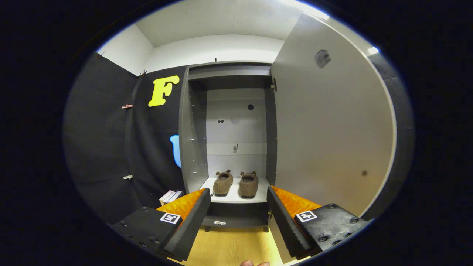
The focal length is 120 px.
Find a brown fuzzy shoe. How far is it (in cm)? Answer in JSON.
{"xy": [247, 188], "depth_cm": 46.3}
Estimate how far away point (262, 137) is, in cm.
68.5
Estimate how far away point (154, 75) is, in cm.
83.8
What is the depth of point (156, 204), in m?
0.75
